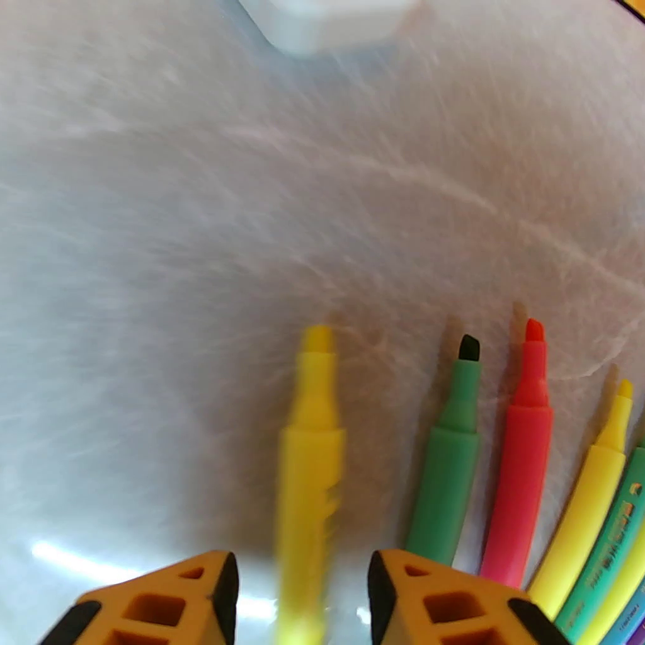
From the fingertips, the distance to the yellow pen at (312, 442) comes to 1 in.
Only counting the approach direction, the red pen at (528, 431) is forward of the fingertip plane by 1 in.
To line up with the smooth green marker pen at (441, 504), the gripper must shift right.
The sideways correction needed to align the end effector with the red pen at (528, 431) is 3 in right.
